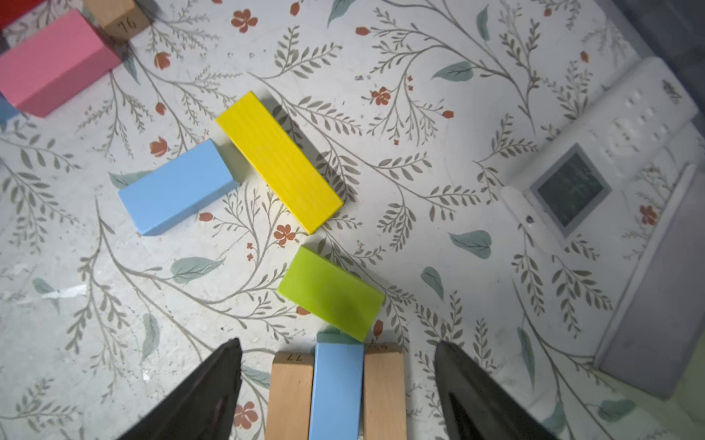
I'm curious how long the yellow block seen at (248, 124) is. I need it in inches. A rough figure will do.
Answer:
Somewhere around 3 inches.
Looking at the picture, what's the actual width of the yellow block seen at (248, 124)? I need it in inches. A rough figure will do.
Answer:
Around 1 inch across.
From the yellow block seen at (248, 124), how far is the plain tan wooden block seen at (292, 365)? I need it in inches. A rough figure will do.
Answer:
~5 inches
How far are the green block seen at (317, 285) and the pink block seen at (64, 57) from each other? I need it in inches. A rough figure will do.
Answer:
My estimate is 8 inches.
